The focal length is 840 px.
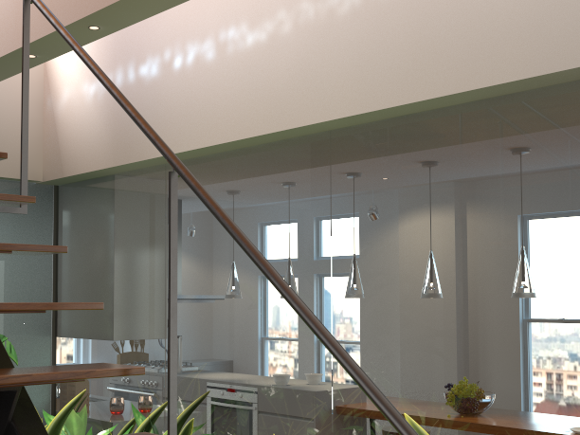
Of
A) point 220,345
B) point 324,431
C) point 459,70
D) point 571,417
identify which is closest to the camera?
point 571,417

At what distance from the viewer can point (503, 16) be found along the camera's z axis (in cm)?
298

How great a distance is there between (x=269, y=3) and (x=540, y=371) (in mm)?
1988

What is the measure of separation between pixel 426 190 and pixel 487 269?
41 cm

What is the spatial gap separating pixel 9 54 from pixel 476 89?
226cm

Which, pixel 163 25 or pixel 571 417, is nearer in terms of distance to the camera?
pixel 571 417

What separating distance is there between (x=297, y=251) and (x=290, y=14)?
3.43 ft

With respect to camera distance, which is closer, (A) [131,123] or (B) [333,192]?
(B) [333,192]

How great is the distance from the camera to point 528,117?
3055 millimetres

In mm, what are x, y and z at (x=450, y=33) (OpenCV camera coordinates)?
(581, -667, 3133)

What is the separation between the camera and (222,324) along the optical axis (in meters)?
4.14

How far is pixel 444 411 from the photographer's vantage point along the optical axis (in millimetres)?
3209

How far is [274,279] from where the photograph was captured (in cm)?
182

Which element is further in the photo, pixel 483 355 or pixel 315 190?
pixel 315 190

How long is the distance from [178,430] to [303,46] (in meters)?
1.83

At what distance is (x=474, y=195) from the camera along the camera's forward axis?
10.5ft

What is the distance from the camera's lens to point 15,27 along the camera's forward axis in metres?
3.95

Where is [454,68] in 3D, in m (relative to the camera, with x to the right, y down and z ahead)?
(0.59, -0.54, 3.11)

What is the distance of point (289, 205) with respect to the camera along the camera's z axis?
3.87 metres

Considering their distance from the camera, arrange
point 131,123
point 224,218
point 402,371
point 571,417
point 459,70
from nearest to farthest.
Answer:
1. point 224,218
2. point 571,417
3. point 459,70
4. point 402,371
5. point 131,123

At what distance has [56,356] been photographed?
5.26m

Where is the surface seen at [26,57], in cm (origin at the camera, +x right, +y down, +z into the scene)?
(-86, -52, 272)

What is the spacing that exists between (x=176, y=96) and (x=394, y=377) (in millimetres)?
1843
